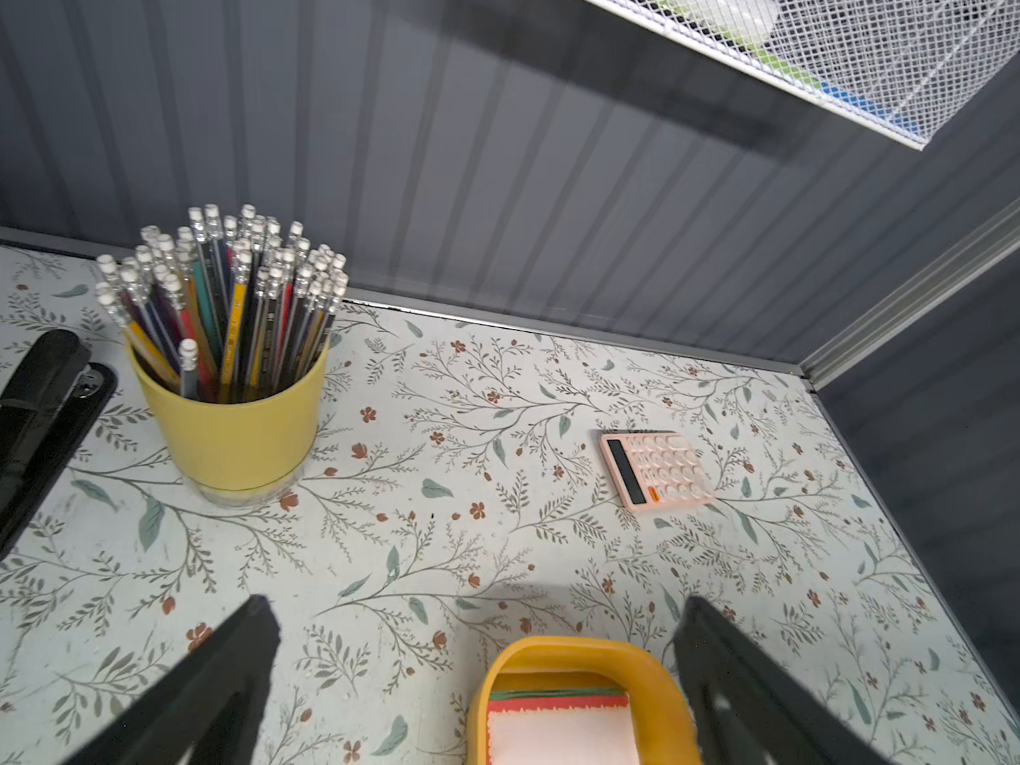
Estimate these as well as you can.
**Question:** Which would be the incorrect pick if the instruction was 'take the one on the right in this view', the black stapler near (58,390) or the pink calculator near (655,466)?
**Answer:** the black stapler

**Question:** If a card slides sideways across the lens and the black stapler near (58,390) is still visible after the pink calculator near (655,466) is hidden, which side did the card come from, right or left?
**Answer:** right

